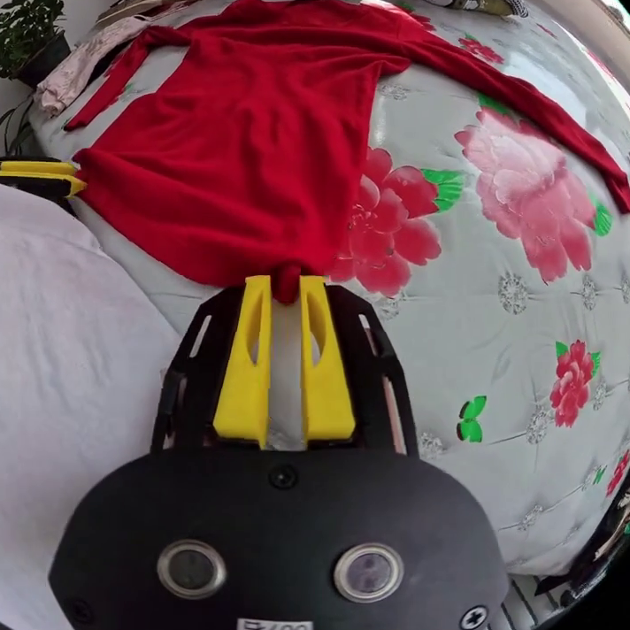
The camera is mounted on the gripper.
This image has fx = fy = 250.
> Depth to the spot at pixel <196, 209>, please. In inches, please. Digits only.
8
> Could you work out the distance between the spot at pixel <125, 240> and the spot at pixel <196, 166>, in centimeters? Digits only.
11
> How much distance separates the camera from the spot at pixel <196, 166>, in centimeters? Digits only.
20
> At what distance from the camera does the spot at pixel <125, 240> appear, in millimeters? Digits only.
204
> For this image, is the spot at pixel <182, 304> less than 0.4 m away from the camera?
yes
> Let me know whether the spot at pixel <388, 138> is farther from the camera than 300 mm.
no
